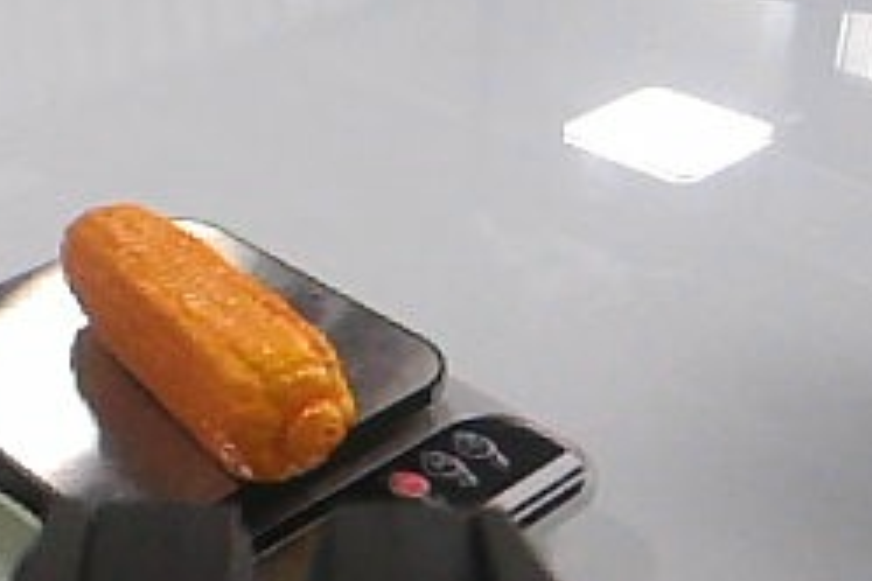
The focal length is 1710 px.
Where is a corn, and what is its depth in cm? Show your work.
Position in the image: (215, 344)
Opposite edges: (149, 391), (258, 282)
Size in the image = √((258 - 149)² + (391 - 282)²) = 154 px
Real size ≈ 4.5 cm
Distance = focal length · real size / size in the image = 1710 · 4.5 / 154 = 50.0 cm
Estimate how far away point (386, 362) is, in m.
0.538
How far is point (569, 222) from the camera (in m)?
0.698
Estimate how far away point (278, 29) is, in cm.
88.2
